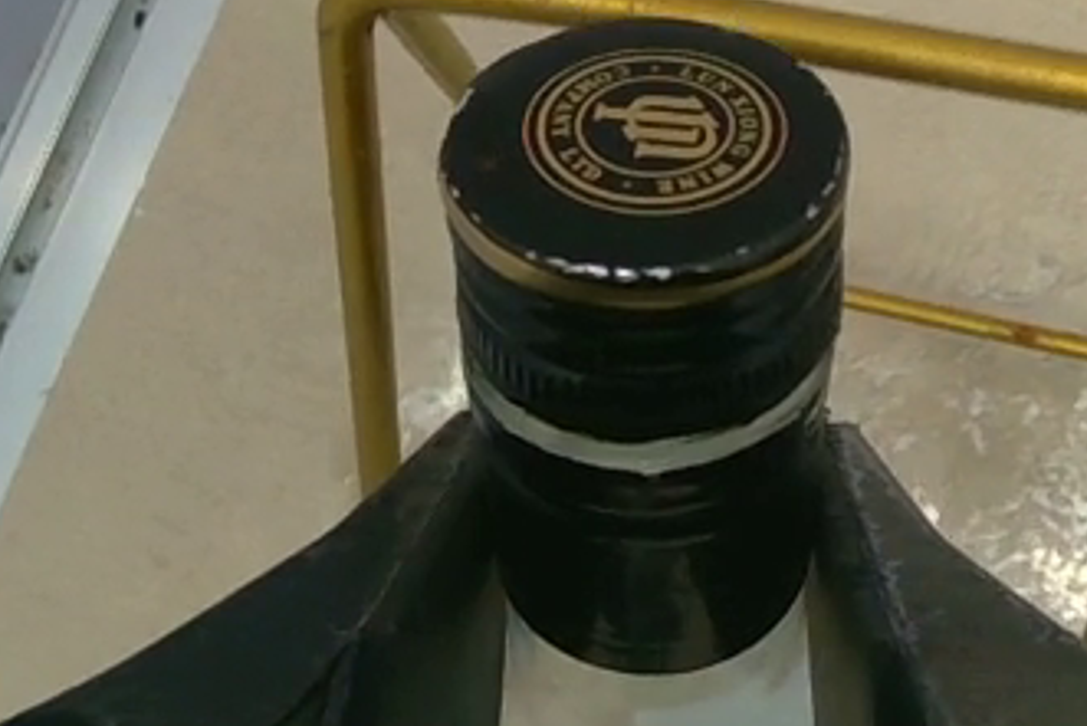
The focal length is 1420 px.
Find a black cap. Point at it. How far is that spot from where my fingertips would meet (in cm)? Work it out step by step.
Where the fingertips would meet: at (657, 442), depth: about 14.8 cm
Black cap: at (648, 133), depth: about 10.3 cm
Forward = object depth - fingertip depth = 10.3 - 14.8 = -4.5 cm
Right of the fingertips: about 0.2 cm
Down from the fingertips: about -3.0 cm
Total distance = sqrt(forward^2 + right^2 + down^2) = sqrt((-4.5)^2 + 0.2^2 + (-3.0)^2) = 5.4 cm
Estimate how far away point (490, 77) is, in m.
0.108
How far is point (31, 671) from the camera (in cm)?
31.9
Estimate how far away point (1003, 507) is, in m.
0.318
